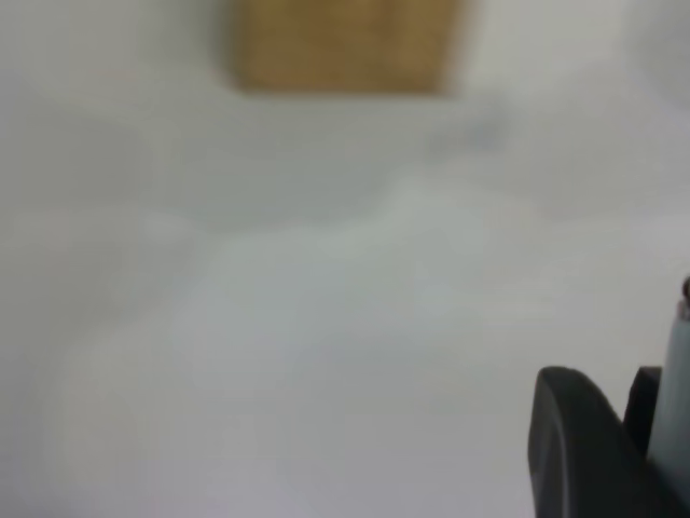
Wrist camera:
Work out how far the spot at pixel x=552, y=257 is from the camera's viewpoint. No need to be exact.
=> 10 inches.
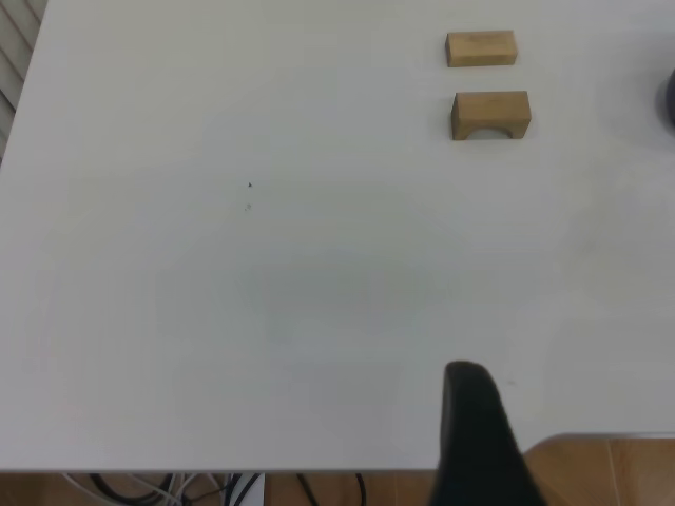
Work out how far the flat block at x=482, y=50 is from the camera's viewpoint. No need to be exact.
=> 23 inches.
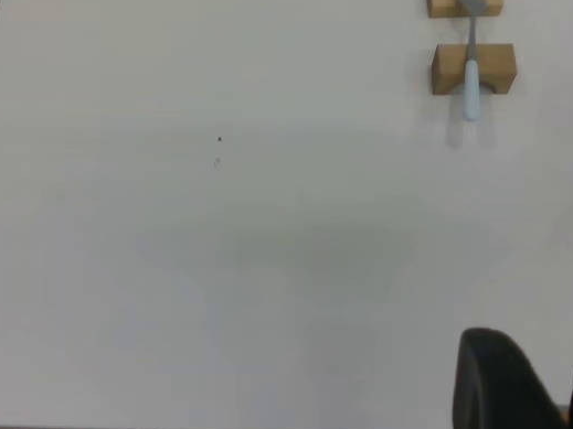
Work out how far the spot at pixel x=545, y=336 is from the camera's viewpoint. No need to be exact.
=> 18 inches.
